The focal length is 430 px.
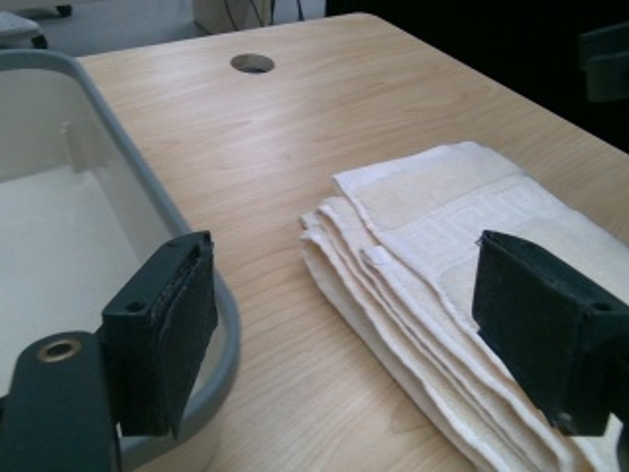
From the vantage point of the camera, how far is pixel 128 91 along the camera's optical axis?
1.339 feet

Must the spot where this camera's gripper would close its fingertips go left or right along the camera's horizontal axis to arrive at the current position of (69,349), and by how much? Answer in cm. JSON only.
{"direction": "left", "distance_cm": 4.5}

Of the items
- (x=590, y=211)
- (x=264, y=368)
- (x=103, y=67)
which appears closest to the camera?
(x=264, y=368)

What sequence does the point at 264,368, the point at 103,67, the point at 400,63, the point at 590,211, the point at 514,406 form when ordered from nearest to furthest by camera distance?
1. the point at 514,406
2. the point at 264,368
3. the point at 590,211
4. the point at 103,67
5. the point at 400,63

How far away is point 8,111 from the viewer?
271mm

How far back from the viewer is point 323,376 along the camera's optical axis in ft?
0.767

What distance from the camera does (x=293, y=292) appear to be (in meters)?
0.270

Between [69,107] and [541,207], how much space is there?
12.89 inches

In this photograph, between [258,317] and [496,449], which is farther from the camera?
[258,317]

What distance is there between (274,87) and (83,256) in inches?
10.58

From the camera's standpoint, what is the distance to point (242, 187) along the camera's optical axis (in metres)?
0.332

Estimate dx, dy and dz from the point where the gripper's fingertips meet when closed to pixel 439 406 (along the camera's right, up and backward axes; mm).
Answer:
(54, -75, -93)

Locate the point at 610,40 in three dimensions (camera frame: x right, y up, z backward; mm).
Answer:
(199, 132, -292)

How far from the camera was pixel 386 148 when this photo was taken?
1.283ft

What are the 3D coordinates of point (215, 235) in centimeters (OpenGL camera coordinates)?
(-6.9, 0.1, -29.4)

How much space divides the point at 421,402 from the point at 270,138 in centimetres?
25.4

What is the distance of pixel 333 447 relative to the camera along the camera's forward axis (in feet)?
0.686

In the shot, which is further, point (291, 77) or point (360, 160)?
point (291, 77)

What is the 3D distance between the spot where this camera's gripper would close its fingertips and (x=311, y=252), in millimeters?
148

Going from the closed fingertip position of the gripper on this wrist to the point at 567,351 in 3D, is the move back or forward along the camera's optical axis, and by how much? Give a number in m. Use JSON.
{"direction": "back", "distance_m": 0.041}

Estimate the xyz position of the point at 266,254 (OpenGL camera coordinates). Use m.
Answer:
(-0.033, -0.013, -0.288)

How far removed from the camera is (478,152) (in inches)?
12.88

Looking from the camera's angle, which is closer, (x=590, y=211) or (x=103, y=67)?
(x=590, y=211)

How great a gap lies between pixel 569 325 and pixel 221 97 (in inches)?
15.87

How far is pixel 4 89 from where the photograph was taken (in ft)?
0.865

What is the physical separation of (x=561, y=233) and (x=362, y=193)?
0.426ft

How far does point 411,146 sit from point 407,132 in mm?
22
